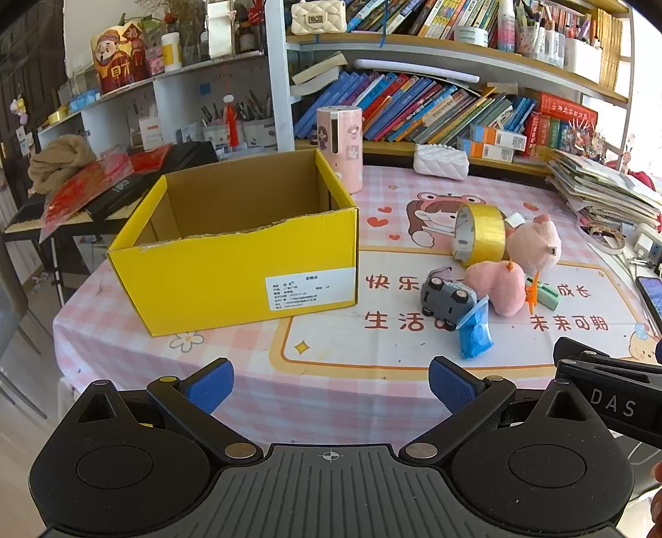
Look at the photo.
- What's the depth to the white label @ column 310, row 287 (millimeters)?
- 308 mm
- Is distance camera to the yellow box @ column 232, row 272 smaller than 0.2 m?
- Nope
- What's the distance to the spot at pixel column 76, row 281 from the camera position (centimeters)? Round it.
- 153 cm
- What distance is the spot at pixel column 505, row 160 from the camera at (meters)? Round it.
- 0.65 m
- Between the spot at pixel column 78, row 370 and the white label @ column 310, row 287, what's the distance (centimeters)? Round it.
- 44 cm
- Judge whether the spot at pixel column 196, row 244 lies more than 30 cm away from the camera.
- Nope
